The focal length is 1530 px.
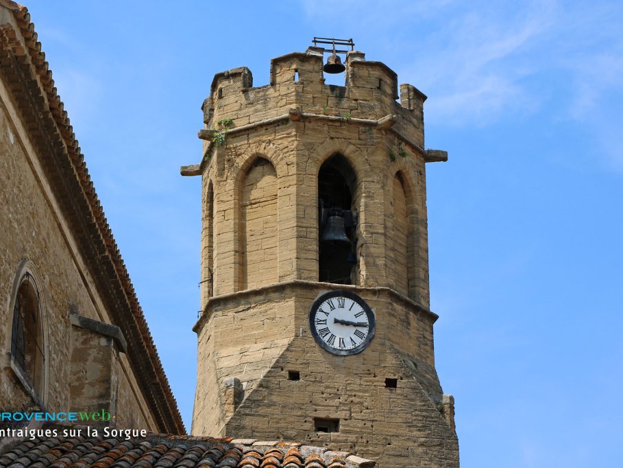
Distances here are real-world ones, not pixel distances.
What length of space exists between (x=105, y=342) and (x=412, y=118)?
11.0 metres

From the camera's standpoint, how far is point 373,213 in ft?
79.8

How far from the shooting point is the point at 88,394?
52.7 ft

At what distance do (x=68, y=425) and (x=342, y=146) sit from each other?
1167 centimetres

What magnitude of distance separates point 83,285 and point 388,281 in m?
7.93

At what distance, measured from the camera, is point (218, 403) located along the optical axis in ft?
76.4

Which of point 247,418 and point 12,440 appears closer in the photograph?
point 12,440

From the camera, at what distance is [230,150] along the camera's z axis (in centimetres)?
2531

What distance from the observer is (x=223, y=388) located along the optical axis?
23.2 m

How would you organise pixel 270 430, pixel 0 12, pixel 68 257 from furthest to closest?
pixel 270 430, pixel 68 257, pixel 0 12

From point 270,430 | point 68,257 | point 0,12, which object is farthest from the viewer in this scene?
point 270,430

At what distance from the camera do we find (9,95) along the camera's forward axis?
13572mm

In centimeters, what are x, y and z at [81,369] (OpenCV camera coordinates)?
(-242, 142, 1612)

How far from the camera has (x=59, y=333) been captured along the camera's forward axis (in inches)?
610

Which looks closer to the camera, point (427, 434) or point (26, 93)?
point (26, 93)

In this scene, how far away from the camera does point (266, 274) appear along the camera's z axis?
79.1ft

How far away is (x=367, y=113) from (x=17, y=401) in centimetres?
1275

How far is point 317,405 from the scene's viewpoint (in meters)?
23.0

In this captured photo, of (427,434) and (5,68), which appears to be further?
(427,434)

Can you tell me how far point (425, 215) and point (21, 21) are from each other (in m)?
13.4

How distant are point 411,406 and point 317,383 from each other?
146 cm

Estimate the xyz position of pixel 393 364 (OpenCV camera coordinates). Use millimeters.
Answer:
(1242, 1978, 23378)

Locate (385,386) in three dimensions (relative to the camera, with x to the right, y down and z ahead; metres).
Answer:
(1.12, 2.31, 23.25)
